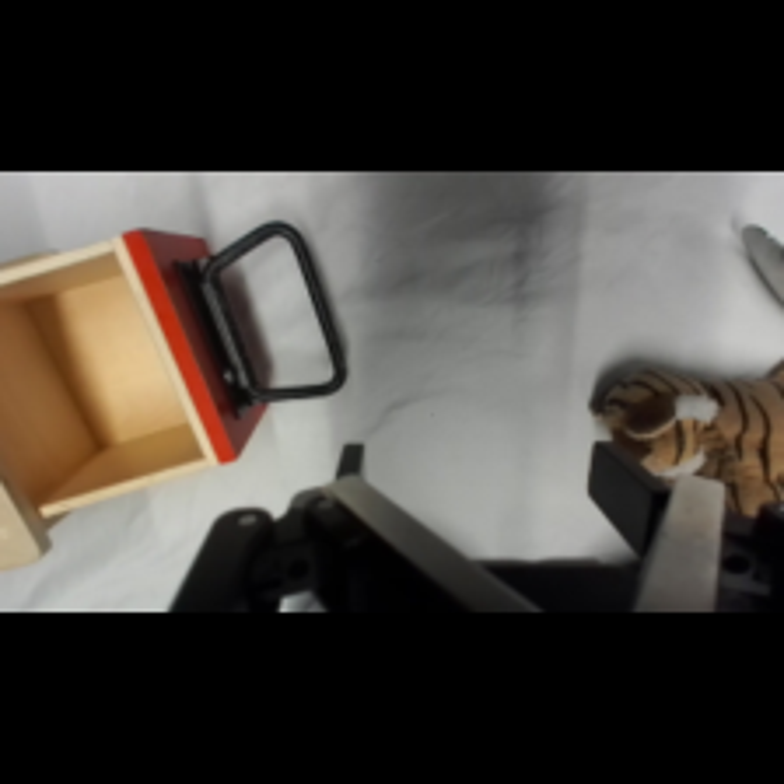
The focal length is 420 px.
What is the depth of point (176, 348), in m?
0.200
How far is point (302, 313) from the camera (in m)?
0.278
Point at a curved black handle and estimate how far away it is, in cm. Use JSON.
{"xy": [239, 372], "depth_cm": 24.1}
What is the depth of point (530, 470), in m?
0.307
